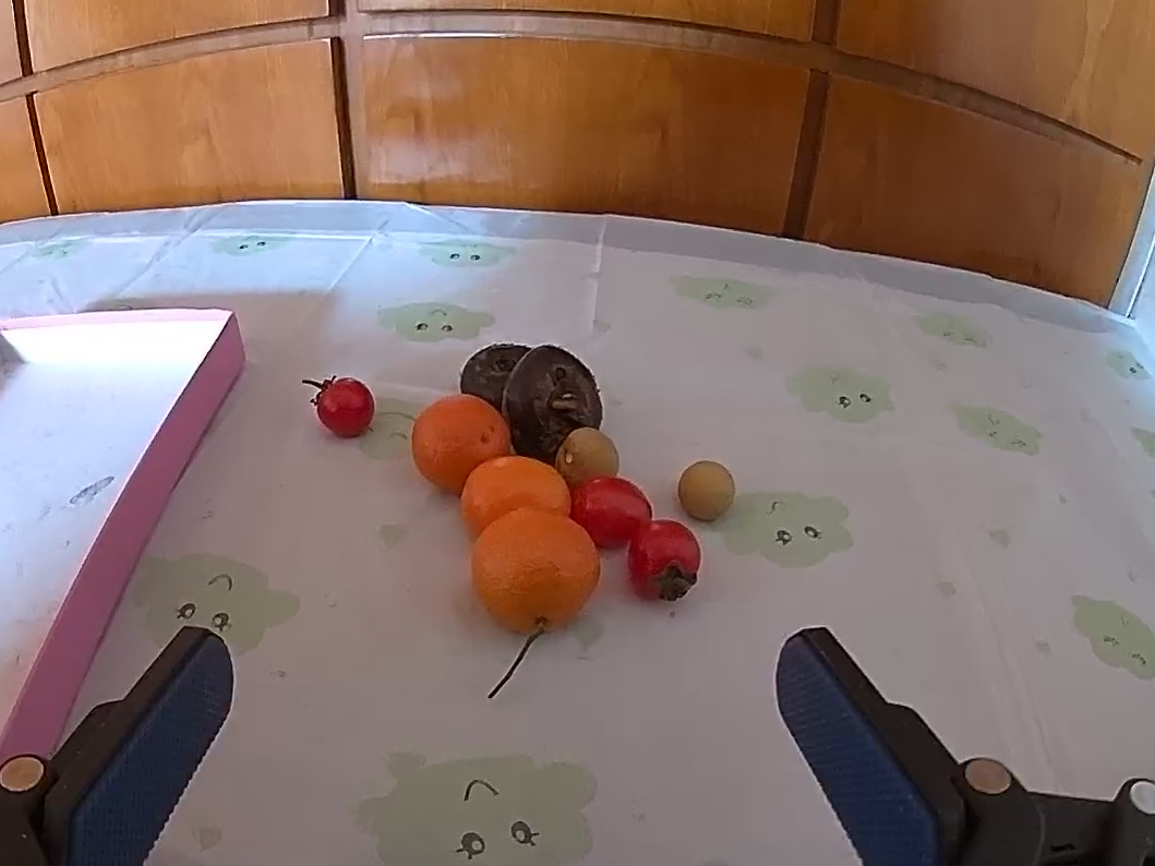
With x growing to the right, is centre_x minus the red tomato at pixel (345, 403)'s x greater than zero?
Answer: yes
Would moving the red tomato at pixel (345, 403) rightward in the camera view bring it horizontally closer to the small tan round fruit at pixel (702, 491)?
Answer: yes
